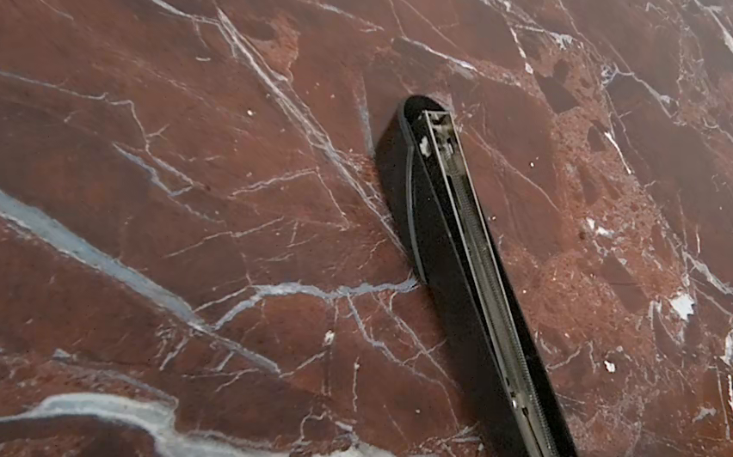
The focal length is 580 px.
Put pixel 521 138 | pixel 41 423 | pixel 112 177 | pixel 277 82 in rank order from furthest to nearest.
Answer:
pixel 521 138 > pixel 277 82 > pixel 112 177 > pixel 41 423

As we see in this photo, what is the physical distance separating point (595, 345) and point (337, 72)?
0.162 metres

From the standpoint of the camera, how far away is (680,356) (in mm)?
277

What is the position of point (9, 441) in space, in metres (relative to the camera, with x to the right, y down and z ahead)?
(-0.087, 0.051, 0.152)

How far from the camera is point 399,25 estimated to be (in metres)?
0.289

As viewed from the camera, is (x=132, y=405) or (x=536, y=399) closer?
(x=132, y=405)

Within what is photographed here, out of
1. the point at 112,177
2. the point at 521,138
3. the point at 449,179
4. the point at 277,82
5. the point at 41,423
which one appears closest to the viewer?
the point at 41,423

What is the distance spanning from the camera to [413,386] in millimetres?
206

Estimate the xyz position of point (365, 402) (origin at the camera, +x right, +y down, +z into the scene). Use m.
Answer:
(0.001, 0.057, 0.196)

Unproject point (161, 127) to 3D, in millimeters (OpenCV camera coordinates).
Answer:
(-66, -30, 210)

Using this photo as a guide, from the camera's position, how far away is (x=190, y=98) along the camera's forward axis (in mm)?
220

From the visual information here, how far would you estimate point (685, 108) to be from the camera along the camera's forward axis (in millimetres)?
390

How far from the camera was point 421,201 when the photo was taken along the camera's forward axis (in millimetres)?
221

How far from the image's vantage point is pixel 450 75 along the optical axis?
0.290 m

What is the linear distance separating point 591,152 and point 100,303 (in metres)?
0.253

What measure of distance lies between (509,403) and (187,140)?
5.45 inches

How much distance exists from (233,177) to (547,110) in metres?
0.181

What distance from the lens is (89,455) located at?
0.157 meters

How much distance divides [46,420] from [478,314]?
0.427 feet

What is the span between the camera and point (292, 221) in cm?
21.5

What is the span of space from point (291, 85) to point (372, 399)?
120 millimetres

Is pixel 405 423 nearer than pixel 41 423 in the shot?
No

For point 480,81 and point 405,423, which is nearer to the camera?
point 405,423
